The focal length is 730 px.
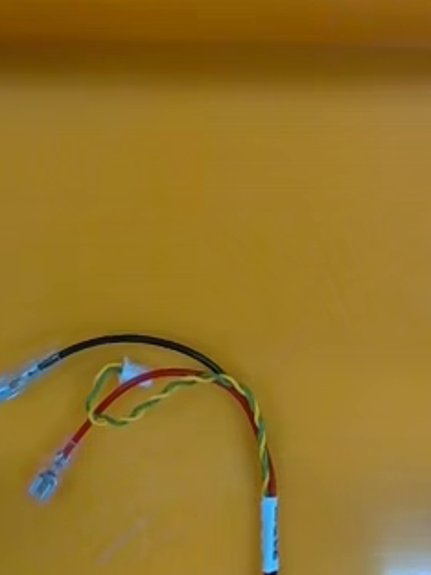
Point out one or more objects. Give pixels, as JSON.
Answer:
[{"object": "cable", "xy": [269, 535]}]

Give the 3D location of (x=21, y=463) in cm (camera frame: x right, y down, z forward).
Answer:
(-5.4, 4.9, 19.5)

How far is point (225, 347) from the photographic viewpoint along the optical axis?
190 mm

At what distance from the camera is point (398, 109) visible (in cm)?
17.8

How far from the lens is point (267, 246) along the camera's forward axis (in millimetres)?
184

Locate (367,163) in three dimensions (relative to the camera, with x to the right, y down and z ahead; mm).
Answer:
(36, -30, 180)

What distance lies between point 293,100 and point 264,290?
46mm

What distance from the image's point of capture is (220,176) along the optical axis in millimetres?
179

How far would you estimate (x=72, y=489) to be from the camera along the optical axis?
19.8cm

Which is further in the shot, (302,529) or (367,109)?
(302,529)

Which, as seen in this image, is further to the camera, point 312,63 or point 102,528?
point 102,528

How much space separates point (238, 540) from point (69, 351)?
0.243 feet

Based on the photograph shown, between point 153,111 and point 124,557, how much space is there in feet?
0.408

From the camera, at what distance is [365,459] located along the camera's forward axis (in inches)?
7.93

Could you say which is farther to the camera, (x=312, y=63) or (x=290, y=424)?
(x=290, y=424)

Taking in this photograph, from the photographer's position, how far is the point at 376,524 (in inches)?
8.16

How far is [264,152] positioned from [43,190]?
5.4 cm

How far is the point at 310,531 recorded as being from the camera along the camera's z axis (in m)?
0.207
